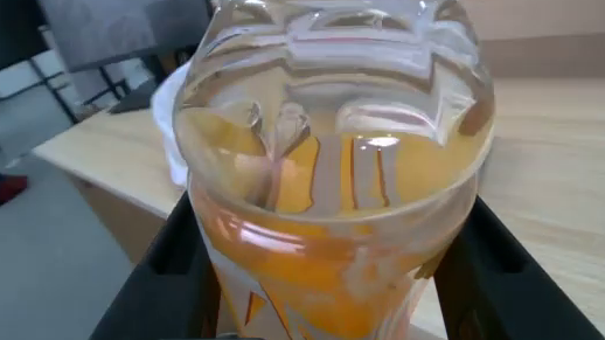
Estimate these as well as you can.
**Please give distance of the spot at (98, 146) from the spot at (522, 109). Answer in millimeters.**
841 millimeters.

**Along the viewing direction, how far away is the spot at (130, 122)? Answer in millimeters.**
948 millimeters.

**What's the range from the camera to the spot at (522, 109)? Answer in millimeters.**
506 millimeters.

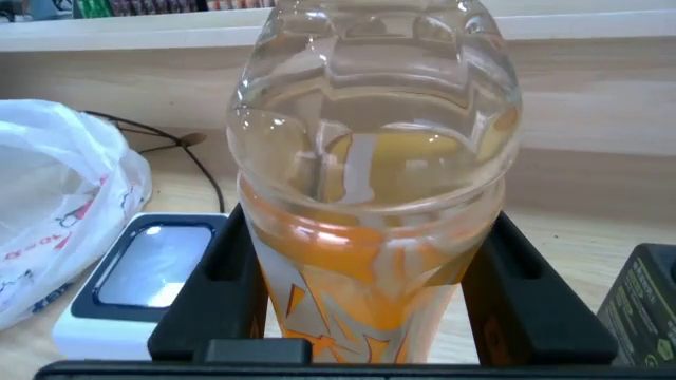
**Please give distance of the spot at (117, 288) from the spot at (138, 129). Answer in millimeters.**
450 millimeters.

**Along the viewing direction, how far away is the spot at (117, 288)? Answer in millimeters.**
235 millimeters.

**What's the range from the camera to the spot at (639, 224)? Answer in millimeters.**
326 millimeters.

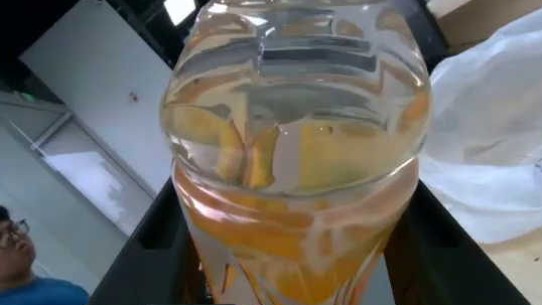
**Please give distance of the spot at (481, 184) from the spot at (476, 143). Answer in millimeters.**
111 millimeters.

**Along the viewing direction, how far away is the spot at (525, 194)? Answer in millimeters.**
370 millimeters.

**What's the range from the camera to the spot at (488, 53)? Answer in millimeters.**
461 millimeters.

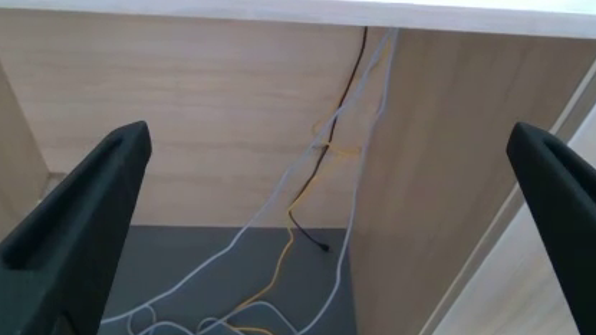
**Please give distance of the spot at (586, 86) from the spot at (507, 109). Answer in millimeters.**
114 millimeters.

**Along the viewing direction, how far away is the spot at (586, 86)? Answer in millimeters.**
358 millimeters.

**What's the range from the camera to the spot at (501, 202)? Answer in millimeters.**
476 millimeters.

